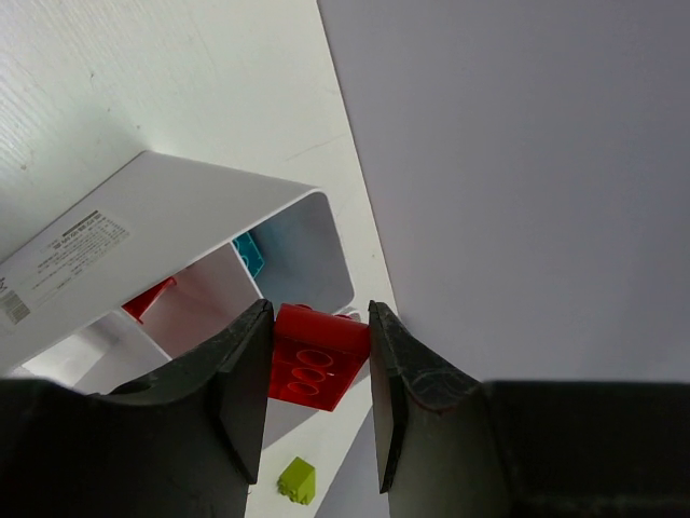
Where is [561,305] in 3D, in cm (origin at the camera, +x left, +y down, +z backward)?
(-27.2, 5.2, -51.0)

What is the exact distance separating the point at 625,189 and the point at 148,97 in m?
0.37

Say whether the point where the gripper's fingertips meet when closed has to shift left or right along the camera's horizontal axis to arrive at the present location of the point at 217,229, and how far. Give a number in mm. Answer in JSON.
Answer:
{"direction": "left", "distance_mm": 50}

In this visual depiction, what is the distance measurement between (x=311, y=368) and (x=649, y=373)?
55.8 centimetres

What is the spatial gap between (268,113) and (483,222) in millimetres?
260

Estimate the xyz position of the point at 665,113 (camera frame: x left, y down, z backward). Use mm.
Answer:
(-224, -102, -286)

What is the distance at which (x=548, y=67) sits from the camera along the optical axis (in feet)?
0.99

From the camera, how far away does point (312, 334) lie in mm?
142

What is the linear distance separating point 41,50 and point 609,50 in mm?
332

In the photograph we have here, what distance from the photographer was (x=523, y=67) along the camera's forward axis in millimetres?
311

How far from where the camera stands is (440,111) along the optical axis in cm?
38.0

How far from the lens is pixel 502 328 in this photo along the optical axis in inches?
24.62

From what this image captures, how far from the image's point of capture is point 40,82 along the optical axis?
208 millimetres

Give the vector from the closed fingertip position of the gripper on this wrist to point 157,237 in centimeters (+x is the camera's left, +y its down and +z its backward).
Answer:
(8.0, -2.9, -5.1)

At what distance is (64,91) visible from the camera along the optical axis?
0.716 ft

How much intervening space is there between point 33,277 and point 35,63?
0.343 feet

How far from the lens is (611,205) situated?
1.196ft

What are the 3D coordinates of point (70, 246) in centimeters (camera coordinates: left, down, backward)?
(13.5, -0.8, -21.3)

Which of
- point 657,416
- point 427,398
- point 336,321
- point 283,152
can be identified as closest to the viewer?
point 657,416

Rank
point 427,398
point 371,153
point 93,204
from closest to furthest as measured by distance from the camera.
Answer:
point 427,398
point 93,204
point 371,153

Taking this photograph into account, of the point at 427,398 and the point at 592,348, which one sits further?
the point at 592,348

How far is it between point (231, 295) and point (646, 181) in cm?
32.8

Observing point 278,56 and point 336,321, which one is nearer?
point 336,321

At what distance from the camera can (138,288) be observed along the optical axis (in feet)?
0.59

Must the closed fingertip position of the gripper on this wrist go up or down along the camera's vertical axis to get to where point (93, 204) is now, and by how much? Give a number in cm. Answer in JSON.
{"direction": "up", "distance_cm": 4.9}

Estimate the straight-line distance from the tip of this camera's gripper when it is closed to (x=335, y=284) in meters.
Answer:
0.12

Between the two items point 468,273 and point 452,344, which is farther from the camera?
point 452,344
